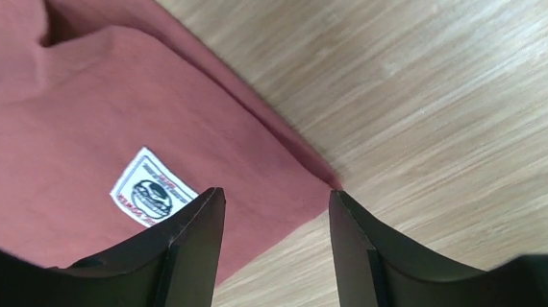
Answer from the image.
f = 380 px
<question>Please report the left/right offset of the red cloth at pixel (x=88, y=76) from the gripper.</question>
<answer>Left: 8.8 cm</answer>
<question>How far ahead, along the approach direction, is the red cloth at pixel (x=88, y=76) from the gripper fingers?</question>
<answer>Roughly 5.8 cm</answer>
